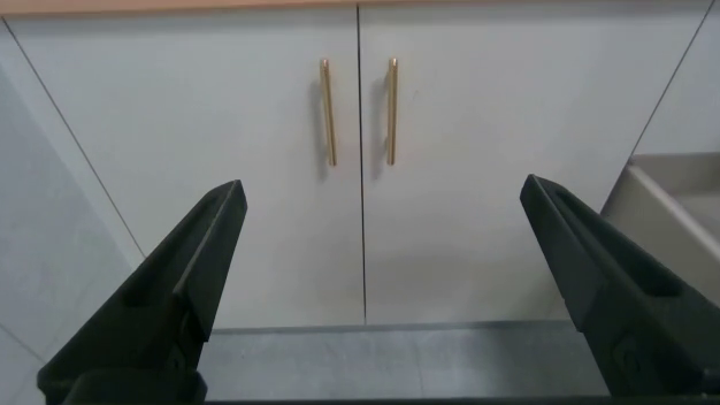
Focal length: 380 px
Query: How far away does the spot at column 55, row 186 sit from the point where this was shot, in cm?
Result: 51.3
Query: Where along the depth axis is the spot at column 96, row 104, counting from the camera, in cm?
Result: 46.4
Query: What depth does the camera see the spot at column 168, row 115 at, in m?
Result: 0.478
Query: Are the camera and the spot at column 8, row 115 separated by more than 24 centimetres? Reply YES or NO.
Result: YES.
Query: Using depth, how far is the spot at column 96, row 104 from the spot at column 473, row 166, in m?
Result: 0.512
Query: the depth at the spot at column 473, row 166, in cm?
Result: 55.4
